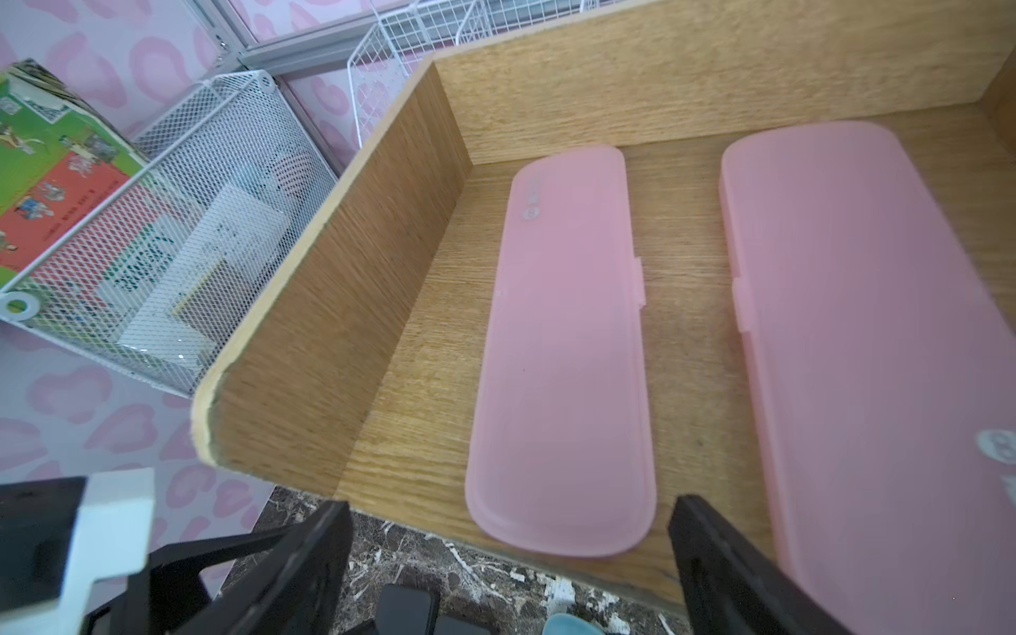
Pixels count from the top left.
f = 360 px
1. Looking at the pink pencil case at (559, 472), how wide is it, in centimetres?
I'd estimate 7.3 cm.
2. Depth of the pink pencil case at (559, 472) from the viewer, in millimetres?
Looks like 143 mm.
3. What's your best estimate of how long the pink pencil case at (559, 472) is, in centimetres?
Estimated 21.6 cm.
